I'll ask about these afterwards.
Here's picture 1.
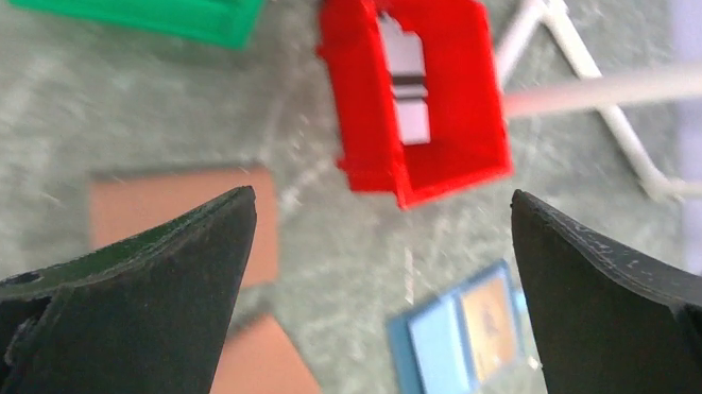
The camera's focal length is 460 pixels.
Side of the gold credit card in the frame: right.
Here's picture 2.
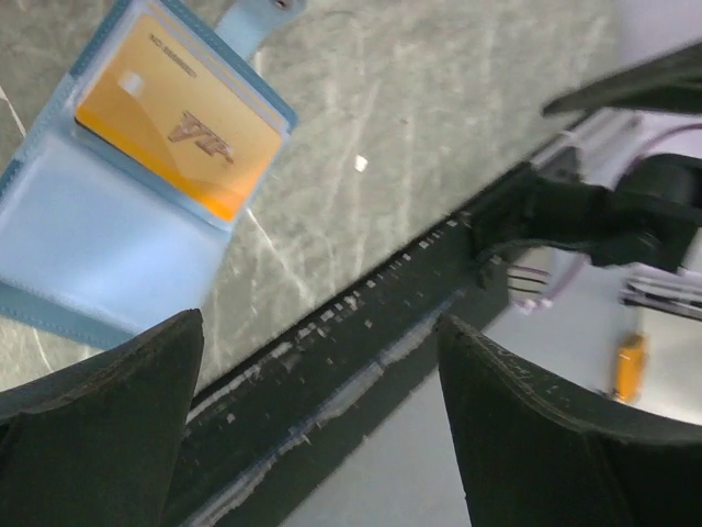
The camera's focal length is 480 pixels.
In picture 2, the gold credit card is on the left.
